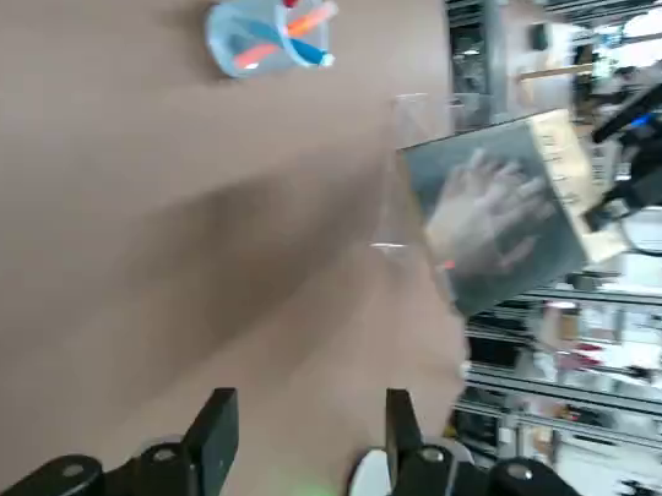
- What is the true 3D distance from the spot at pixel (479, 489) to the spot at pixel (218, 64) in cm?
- 53.3 cm.
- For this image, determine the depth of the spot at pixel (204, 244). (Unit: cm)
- 53.0 cm.
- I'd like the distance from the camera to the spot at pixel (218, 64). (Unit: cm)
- 53.9 cm.
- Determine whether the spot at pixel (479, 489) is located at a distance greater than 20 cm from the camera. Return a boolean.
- False
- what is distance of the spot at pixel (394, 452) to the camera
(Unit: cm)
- 12.0 cm.
